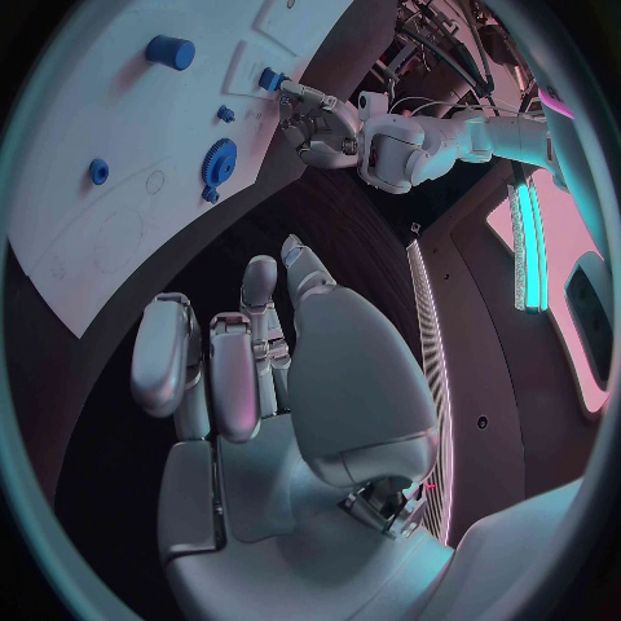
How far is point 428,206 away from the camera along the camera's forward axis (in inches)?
90.22

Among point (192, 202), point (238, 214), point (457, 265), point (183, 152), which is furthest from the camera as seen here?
point (457, 265)

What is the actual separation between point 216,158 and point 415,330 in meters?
1.921

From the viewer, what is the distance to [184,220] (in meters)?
0.208

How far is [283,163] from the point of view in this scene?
0.432m

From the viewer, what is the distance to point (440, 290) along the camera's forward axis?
5.460 ft

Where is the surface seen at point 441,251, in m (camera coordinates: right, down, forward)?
(1.889, -0.652, 1.934)

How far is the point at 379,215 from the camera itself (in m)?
2.450

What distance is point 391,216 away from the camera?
8.088ft

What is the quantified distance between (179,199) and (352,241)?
1.433 metres

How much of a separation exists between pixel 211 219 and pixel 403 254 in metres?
2.749

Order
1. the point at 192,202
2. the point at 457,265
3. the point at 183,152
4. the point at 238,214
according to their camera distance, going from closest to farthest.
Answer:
the point at 183,152 < the point at 192,202 < the point at 238,214 < the point at 457,265

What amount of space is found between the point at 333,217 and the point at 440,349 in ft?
4.493

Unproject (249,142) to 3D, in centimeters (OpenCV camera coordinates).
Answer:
(-9.2, -21.8, 22.6)

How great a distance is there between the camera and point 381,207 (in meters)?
2.456

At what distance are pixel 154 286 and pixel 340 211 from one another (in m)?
1.640

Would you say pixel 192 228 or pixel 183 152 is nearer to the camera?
pixel 183 152

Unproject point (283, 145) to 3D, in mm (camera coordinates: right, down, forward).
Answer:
(-52, -319, 349)

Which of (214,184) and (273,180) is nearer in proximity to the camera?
(214,184)

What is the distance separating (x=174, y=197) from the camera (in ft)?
0.523

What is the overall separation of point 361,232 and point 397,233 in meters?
1.352

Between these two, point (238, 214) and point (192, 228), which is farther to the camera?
point (238, 214)

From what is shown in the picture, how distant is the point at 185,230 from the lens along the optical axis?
9.35 inches
